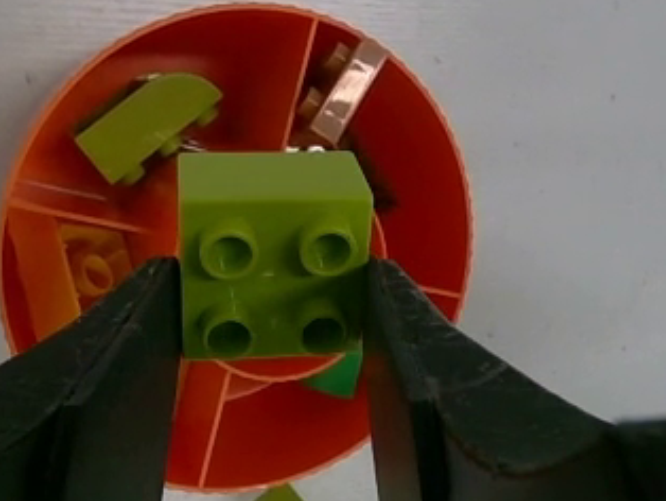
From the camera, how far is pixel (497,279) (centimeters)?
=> Roughly 40.0 cm.
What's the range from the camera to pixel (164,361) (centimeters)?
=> Roughly 12.6 cm.
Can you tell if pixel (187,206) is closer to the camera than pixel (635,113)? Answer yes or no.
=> Yes.
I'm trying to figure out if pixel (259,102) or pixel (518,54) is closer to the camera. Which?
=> Pixel (259,102).
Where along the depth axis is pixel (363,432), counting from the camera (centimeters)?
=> Roughly 27.7 cm.
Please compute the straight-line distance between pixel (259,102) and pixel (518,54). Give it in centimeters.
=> Roughly 17.1 cm.
